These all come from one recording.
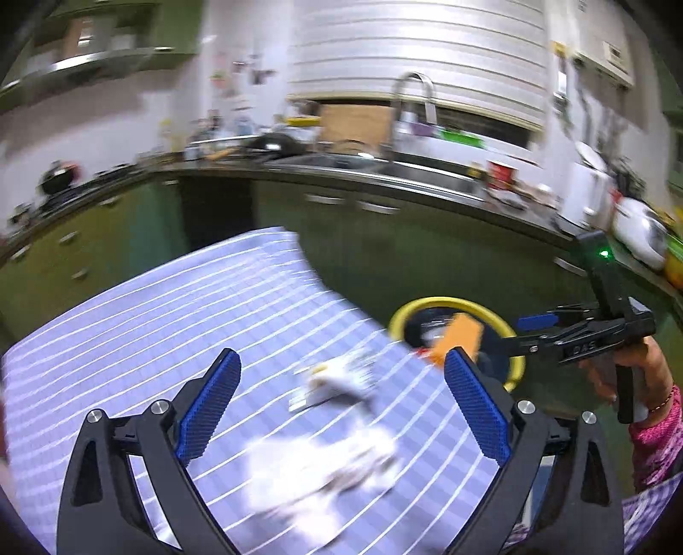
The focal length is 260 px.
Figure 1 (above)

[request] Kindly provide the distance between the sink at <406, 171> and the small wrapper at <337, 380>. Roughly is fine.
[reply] 37 inches
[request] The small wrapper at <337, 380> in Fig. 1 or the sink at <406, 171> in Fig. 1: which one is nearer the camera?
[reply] The small wrapper
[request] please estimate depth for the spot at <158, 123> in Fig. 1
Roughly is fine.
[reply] 55 inches
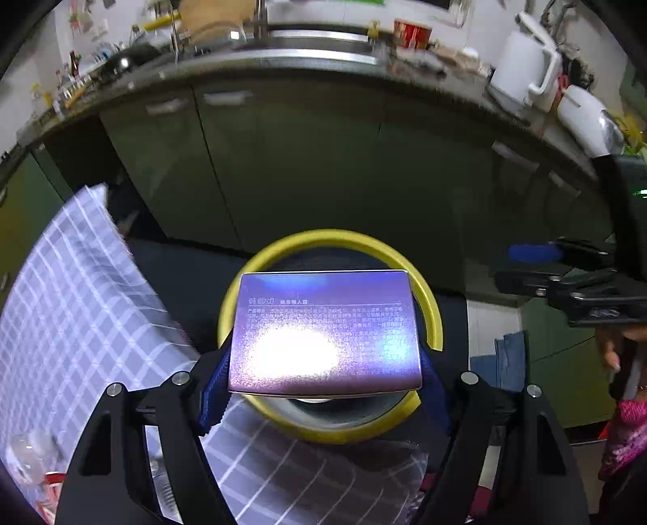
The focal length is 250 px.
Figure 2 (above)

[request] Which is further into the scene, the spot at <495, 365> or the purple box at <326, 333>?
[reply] The spot at <495, 365>
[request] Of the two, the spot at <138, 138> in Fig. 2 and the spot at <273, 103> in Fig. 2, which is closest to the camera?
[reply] The spot at <273, 103> in Fig. 2
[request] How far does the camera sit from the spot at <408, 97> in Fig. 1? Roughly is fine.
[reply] 40 inches
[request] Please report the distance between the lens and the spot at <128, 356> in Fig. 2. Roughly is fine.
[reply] 7 inches
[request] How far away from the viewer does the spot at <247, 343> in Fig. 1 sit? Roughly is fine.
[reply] 12 inches
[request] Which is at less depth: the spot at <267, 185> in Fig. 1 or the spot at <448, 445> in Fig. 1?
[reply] The spot at <448, 445> in Fig. 1
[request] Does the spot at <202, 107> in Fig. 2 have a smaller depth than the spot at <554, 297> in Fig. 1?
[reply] Yes
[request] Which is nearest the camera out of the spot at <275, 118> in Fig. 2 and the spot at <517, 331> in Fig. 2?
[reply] The spot at <275, 118> in Fig. 2
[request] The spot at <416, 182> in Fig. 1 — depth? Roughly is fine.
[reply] 29 inches
